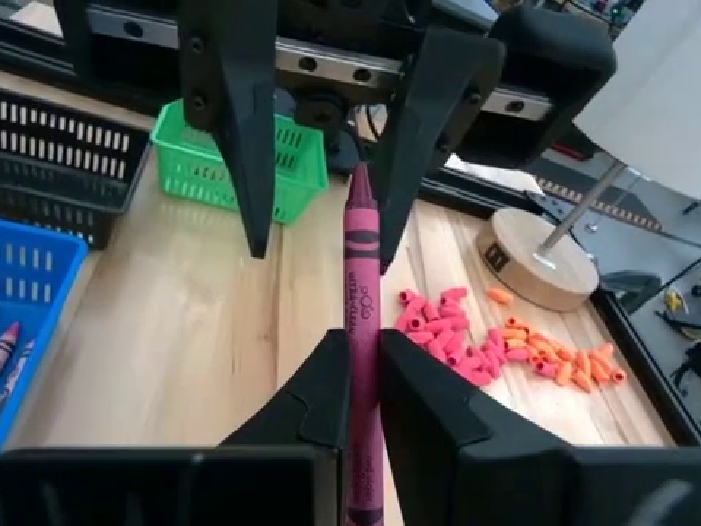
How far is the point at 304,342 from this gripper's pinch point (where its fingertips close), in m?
0.26

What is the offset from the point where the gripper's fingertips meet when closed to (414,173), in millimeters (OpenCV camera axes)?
(15, -46, 36)

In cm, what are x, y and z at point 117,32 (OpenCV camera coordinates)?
(-8.0, -7.9, 15.7)

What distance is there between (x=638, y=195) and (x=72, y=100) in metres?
4.18

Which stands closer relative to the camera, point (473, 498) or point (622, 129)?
point (473, 498)

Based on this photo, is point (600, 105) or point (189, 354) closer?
point (189, 354)

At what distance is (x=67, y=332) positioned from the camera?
0.941 feet

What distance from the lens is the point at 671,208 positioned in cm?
386.1

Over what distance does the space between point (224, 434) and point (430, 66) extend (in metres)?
0.23

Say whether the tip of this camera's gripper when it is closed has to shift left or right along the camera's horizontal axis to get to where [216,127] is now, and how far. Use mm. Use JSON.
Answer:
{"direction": "left", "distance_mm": 53}

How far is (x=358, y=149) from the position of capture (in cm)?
56.4

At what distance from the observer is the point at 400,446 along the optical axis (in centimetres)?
8.9

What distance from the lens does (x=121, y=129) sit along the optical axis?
37.5 cm

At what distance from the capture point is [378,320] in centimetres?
10.6

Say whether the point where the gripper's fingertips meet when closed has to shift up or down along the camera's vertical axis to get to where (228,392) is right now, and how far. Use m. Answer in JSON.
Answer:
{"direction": "down", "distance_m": 0.065}

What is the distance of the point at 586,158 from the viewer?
3803 mm

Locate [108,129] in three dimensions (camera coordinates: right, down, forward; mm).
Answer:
(-197, -109, 374)

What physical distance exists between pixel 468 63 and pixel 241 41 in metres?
0.07

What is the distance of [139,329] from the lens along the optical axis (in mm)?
309

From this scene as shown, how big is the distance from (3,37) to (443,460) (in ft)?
1.92

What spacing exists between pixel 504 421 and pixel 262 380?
0.27 meters

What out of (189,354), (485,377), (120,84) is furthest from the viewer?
(485,377)

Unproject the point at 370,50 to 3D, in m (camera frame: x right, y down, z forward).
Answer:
(0.007, -0.076, 0.169)

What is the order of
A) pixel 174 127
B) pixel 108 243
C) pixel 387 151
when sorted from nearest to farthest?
1. pixel 387 151
2. pixel 108 243
3. pixel 174 127

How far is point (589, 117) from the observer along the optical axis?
1.423 feet

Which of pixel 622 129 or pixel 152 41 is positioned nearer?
pixel 152 41

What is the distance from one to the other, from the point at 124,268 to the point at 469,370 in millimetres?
282
